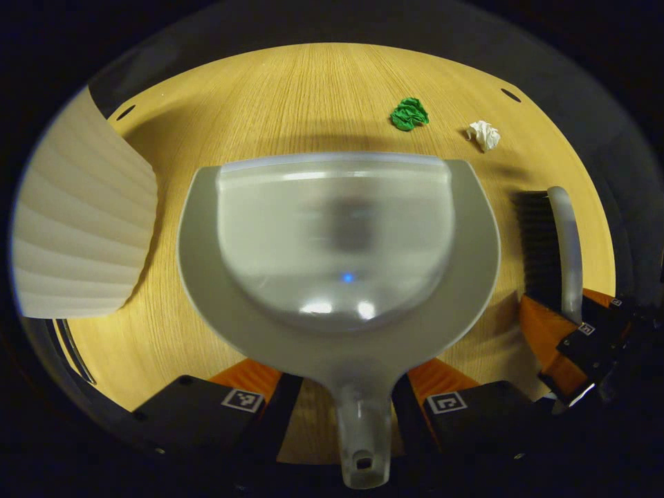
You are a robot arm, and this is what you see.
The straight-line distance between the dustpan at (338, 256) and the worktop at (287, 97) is 7.6 in.
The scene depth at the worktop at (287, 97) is 6.9 in.
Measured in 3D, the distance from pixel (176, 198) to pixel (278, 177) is 4.0 in.
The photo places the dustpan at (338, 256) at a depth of 5.4 in.
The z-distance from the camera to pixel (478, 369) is 5.4 in.
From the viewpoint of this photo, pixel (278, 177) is 5.4 in away.
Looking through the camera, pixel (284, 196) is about 5.5 in away.
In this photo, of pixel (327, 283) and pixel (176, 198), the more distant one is pixel (176, 198).
